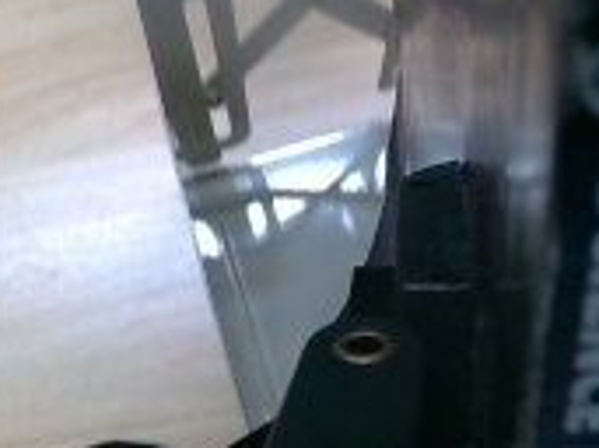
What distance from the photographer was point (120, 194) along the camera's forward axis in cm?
32.9

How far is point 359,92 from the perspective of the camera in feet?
1.121

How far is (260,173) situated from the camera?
33.0cm

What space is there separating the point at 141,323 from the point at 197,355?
0.025 meters

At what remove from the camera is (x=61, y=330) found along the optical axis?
1.022 ft

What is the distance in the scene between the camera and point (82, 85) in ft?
1.129

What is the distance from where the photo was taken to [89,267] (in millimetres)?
319

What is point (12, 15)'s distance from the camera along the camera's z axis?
0.355 meters

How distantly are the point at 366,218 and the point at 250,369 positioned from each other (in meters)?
0.077

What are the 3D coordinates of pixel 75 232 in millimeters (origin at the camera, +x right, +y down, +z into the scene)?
(-89, 3, 324)

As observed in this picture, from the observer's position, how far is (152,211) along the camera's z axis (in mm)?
326

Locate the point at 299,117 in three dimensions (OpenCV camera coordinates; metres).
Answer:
(0.001, -0.047, 0.338)

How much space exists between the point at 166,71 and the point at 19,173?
0.120 metres

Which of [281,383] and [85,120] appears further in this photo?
[85,120]

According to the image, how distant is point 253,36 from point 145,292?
11.7cm

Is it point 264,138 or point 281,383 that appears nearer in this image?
point 281,383

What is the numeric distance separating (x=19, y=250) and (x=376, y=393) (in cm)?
27.9

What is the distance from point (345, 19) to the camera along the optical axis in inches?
10.38

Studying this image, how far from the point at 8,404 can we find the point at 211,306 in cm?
8.0

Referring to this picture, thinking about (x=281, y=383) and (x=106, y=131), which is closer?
(x=281, y=383)

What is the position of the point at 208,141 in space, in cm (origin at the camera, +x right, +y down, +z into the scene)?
(-3.5, -3.3, 31.1)
